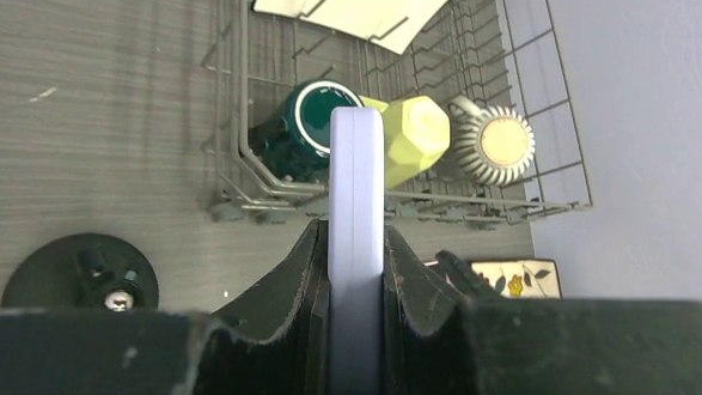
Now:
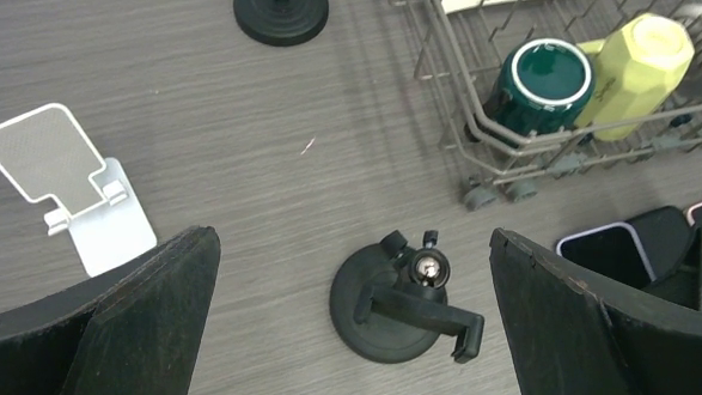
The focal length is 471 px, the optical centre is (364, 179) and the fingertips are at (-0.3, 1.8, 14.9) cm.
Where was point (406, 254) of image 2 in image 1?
[102, 276]
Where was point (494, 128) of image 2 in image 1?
[253, 160]
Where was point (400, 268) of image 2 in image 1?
[90, 289]
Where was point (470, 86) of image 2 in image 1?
[244, 108]
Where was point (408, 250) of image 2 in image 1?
[106, 273]
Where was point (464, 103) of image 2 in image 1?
[234, 120]
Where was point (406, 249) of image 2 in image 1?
[104, 271]
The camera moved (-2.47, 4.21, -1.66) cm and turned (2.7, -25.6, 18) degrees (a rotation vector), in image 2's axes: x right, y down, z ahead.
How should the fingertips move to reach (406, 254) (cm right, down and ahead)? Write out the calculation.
In image 1: (102, 276)
Lens distortion: small
Corrected for the turn = (102, 276) rotated by (-2.7, 25.6, -18) degrees = (371, 325)
Disparity in y = 325 - 254 = 71 px
Pixels from centre = 325 - 179 = 146 px
Depth = (focal length × move down - pixels from centre × move ahead) / disparity = (471 × 4.21 - 146 × (-1.66)) / 71 = (1982.91 - (-242.36)) / 71 = 2225.27 / 71 = 31.3 cm
Right of the camera = (x - centre x) × depth / focal length = (406 - 364) × 31.3 / 471 = 2.8 cm
Down from the camera = (y - centre y) × depth / focal length = (254 - 179) × 31.3 / 471 = 5.0 cm
Offset = (right, down, depth) - fingertips = (2.8, 5.0, 31.3) - (-0.3, 1.8, 14.9) = (3.1, 3.2, 16.4) cm
Would the fingertips close on that exact spot? no
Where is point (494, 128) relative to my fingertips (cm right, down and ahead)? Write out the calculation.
In image 1: (253, 160)
Lens distortion: small
Corrected for the turn = (253, 160) rotated by (-2.7, 25.6, -18) degrees = (467, 184)
Disparity in y = 184 - 128 = 56 px
Pixels from centre = 184 - 179 = 5 px
Depth = (focal length × move down - pixels from centre × move ahead) / disparity = (471 × 4.21 - 5 × (-1.66)) / 56 = (1982.91 - (-8.3)) / 56 = 1991.21 / 56 = 35.6 cm
Right of the camera = (x - centre x) × depth / focal length = (494 - 364) × 35.6 / 471 = 9.8 cm
Down from the camera = (y - centre y) × depth / focal length = (128 - 179) × 35.6 / 471 = -3.9 cm
Offset = (right, down, depth) - fingertips = (9.8, -3.9, 35.6) - (-0.3, 1.8, 14.9) = (10.1, -5.7, 20.7) cm
Would the fingertips close on that exact spot? no
